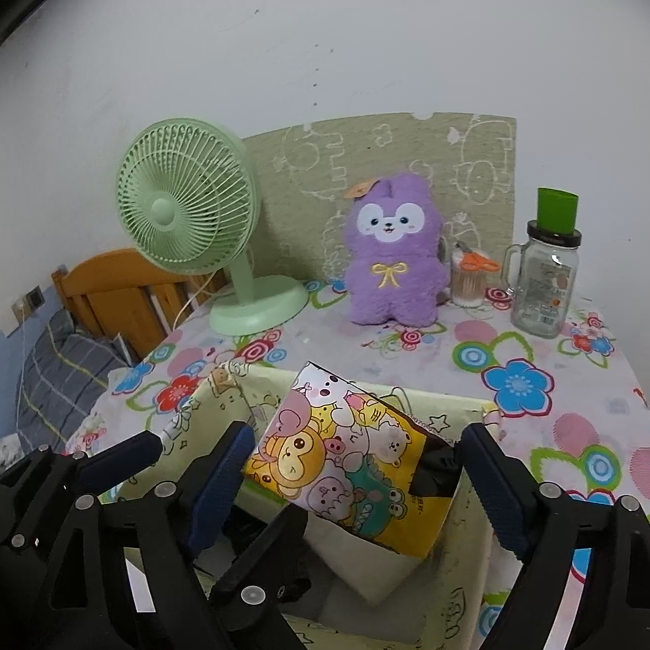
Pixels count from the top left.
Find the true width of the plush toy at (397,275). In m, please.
0.116
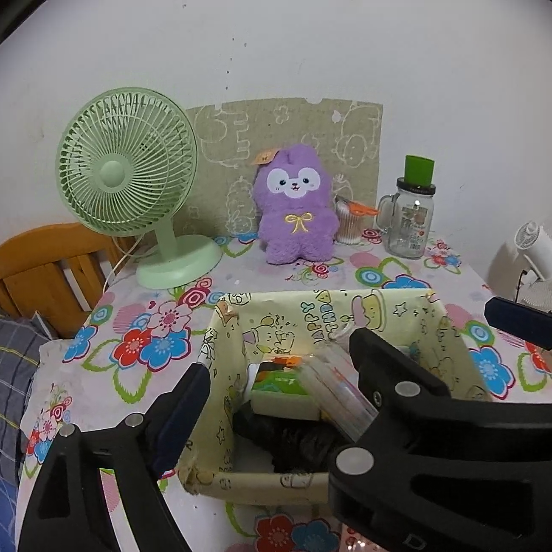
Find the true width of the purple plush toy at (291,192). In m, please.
0.121
